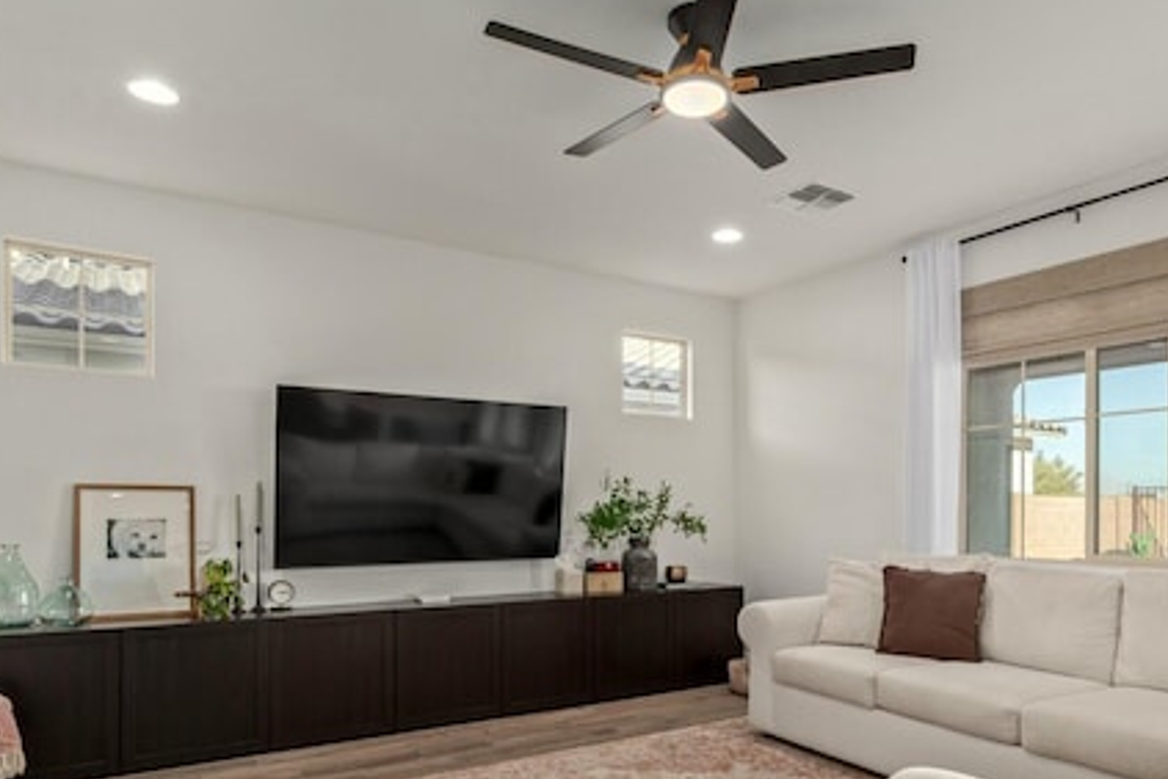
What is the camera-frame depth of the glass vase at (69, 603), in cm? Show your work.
Opposite edges: (37, 612), (92, 612)
Actual size across the view ≈ 25.0 cm
Apparent size = 92 − 37 = 55 px
Focal length ≈ 830 px
Depth = focal length × actual size ÷ apparent size = 830 × 25.0 ÷ 55 = 377.3 cm
